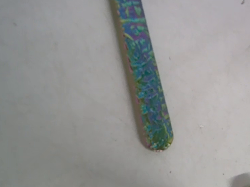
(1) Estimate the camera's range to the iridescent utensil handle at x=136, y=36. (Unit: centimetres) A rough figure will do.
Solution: The depth is 9 centimetres.
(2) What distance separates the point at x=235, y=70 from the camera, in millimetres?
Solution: 116 millimetres.
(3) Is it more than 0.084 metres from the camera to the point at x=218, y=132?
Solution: yep
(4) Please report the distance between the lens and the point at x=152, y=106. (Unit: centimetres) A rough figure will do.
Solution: Maybe 9 centimetres.
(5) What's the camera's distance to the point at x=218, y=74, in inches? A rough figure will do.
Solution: 4 inches, roughly.
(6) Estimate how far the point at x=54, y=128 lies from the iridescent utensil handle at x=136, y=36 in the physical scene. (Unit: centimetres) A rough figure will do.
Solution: Looks like 4 centimetres.
